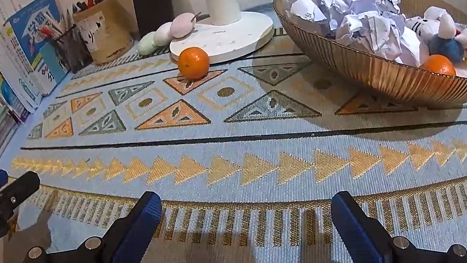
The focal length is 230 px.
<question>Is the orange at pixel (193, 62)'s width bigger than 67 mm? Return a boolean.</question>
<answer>False</answer>
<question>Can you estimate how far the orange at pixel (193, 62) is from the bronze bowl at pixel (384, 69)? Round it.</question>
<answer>~19 cm</answer>
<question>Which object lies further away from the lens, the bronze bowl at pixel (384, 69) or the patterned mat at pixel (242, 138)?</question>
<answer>The patterned mat</answer>
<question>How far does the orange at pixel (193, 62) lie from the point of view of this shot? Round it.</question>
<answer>~25 cm</answer>
